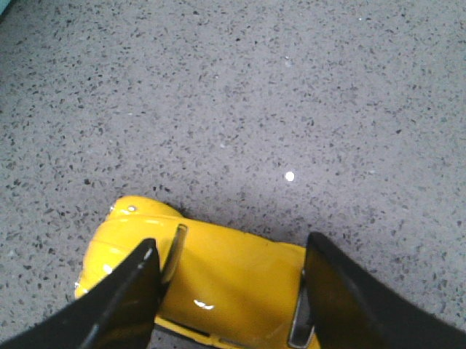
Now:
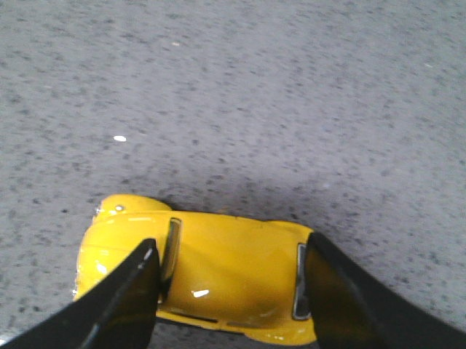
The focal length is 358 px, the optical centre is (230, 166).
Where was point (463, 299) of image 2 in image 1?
out of view
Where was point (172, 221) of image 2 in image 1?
moved
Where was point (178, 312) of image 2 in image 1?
moved
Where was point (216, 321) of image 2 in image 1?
moved
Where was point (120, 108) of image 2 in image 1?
[380, 179]
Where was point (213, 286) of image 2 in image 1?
moved
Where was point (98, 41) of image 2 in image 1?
[350, 108]
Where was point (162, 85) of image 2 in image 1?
[418, 157]
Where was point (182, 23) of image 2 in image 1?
[428, 94]
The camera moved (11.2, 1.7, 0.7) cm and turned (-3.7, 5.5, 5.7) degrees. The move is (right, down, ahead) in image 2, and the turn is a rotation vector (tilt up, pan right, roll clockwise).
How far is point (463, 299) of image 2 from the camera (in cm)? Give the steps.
Match in image 1: out of view, so can't triangulate
Depth by eye ≈ 16.6 cm
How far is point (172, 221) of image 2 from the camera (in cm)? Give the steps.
Match in image 1: it moved, so can't triangulate
Depth by eye ≈ 13.0 cm
